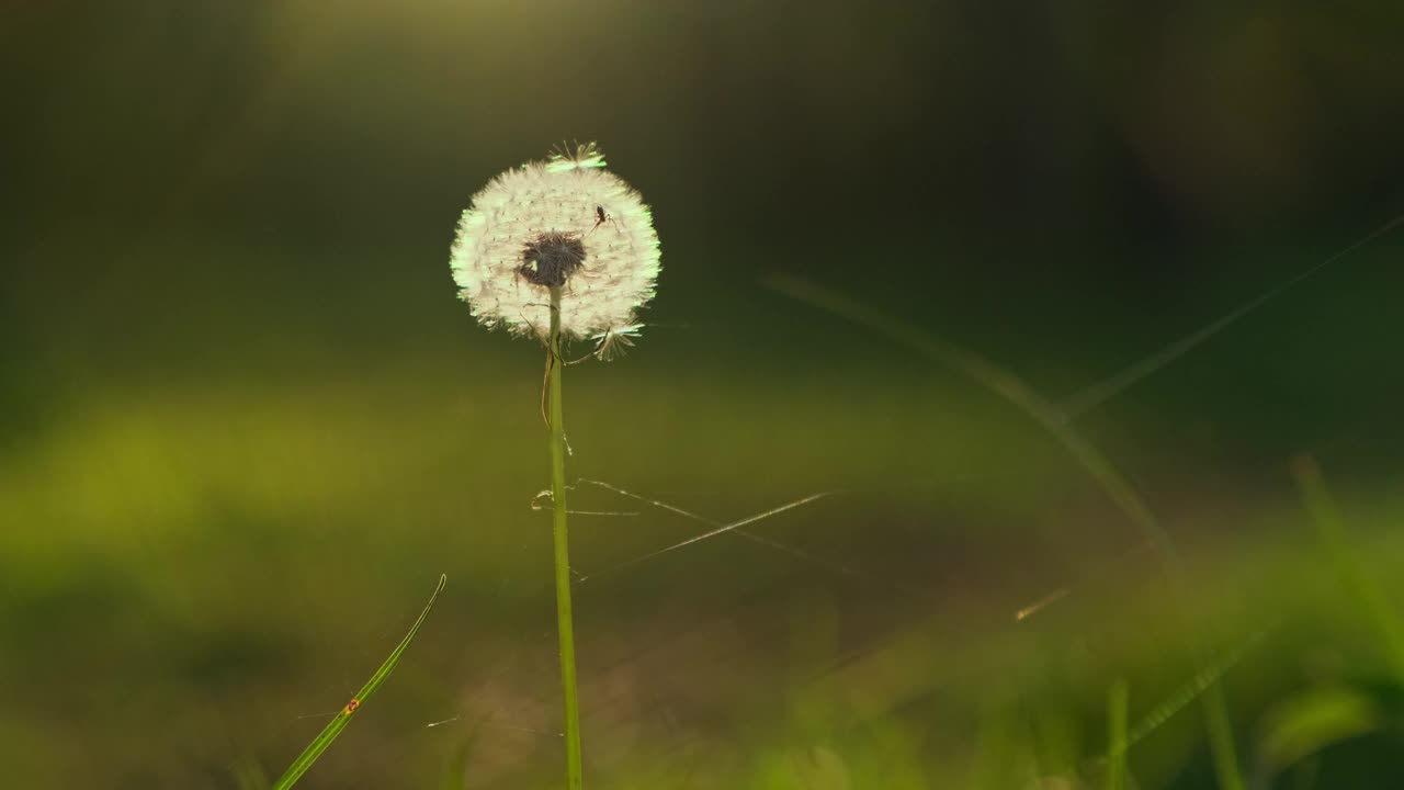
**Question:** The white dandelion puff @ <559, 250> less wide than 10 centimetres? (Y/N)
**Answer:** Y

